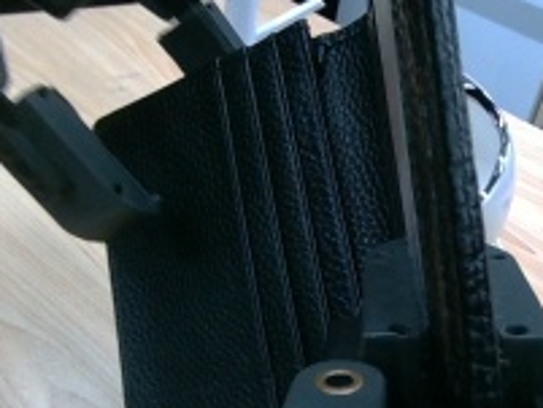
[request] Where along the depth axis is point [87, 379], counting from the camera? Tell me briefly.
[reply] Point [87, 379] has a depth from the camera of 26.4 cm.
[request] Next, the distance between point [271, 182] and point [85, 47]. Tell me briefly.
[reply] Measured in 3D, the distance from point [271, 182] to point [85, 47] is 43.2 cm.
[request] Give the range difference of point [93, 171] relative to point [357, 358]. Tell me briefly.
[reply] Compared with point [357, 358], point [93, 171] is farther from the lens by 7.7 cm.
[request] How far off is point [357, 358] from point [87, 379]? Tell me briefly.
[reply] As the crow flies, point [87, 379] to point [357, 358] is 21.2 cm.
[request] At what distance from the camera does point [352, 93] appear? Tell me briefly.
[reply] Measured from the camera, point [352, 93] is 16.6 cm away.
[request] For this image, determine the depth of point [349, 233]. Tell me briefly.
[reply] Point [349, 233] lies at roughly 15.9 cm from the camera.
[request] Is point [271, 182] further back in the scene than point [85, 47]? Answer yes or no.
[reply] no
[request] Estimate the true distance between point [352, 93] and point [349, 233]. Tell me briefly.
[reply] The vector from point [352, 93] to point [349, 233] has a length of 4.0 cm.
